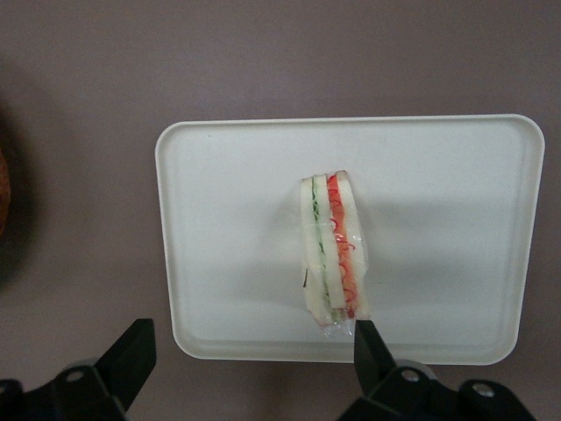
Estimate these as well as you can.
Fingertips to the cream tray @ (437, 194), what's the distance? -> ~25.7 centimetres.
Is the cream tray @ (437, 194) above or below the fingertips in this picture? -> Above.
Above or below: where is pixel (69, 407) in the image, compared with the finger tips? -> Below.
